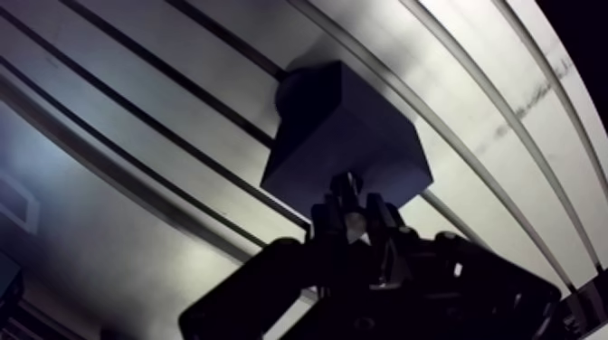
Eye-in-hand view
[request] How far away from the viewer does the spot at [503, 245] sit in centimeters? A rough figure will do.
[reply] 31 centimetres
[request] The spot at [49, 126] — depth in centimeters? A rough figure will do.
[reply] 28 centimetres
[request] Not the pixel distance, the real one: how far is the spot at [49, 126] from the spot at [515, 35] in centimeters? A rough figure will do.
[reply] 41 centimetres
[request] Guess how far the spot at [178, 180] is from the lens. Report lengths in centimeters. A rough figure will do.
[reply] 31 centimetres
